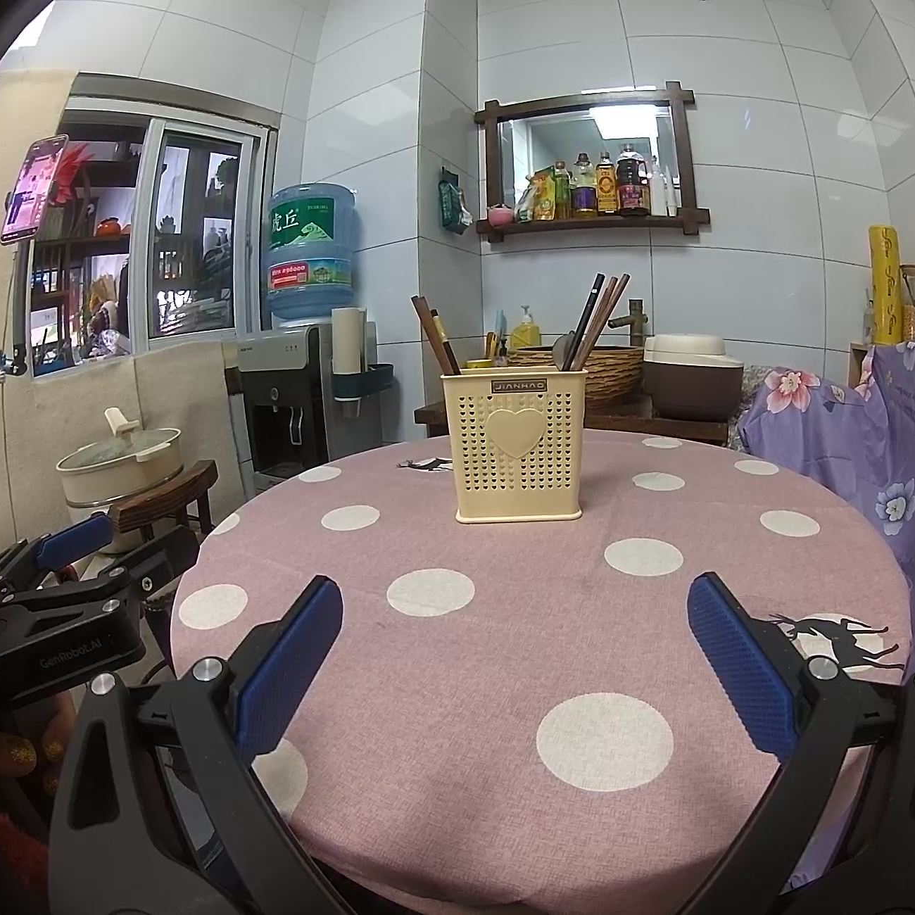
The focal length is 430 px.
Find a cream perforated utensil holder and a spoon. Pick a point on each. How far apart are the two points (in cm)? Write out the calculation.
Cream perforated utensil holder: pixel (519, 444), depth: about 43.0 cm
Spoon: pixel (565, 348), depth: about 44.4 cm
Offset across the image: about 11.3 cm
Depth offset = 44.4 - 43.0 = 1.4 cm
Straight-line distance = sqrt(offset across the image^2 + depth offset^2) = sqrt(11.3^2 + 1.4^2) = 11.4 cm
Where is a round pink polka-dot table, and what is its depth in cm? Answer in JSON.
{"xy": [486, 676], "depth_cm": 23.9}
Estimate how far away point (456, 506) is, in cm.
50.3
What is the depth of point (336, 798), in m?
0.14
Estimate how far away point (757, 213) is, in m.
1.07
